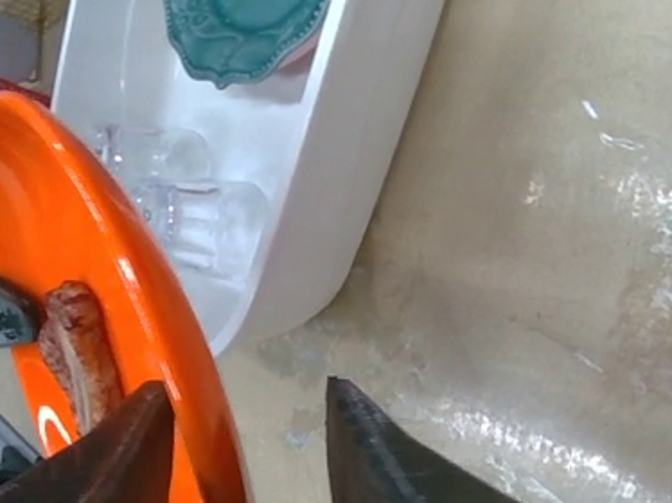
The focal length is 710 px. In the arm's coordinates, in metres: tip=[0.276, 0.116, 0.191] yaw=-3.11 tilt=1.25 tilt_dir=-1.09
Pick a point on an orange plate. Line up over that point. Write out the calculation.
Orange plate: pixel (58, 223)
Spot straight below the gripper: (636, 396)
Gap right in the image ≈ -0.050 m
Gap up in the image ≈ 0.042 m
Image right, in the arm's axes = (cos(yaw), sin(yaw)) = (cos(-3.11), sin(-3.11)) = (-1.000, -0.032)
Image up, in the arm's axes = (-sin(yaw), cos(yaw)) = (0.032, -1.000)
Move = gap right · image right + gap up · image up = -0.050 · (-1.000, -0.032) + 0.042 · (0.032, -1.000) = (0.051, -0.040) m
Target = tip + move = (0.276, 0.116) + (0.051, -0.040) = (0.327, 0.076) m
Length of the move = √(0.051² + (-0.040)²) = 0.065 m
Lined up already (within 0.02 m)? 0.065 ≥ 0.02, so no
